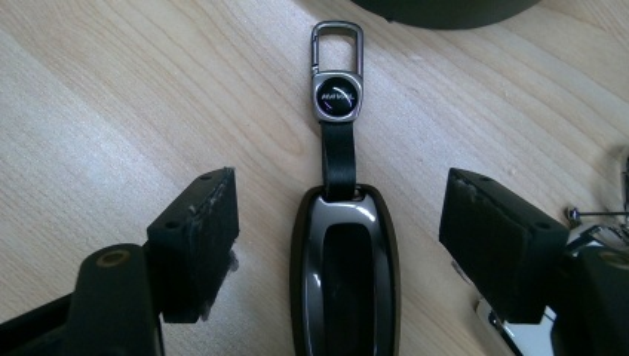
**Question:** How far into the scene is point (453, 126), counting from the camera, in inches?
**Answer:** 5.4 inches

**Question:** How far into the scene is the dark key fob at pixel (344, 282), counting from the camera, in inches?
**Answer:** 4.5 inches

**Question:** How far into the scene is point (338, 198), counting from the camera, in inches?
**Answer:** 4.7 inches

**Question:** How far into the scene is the metal clasp at pixel (337, 52), counting from the camera, in inches?
**Answer:** 5.3 inches

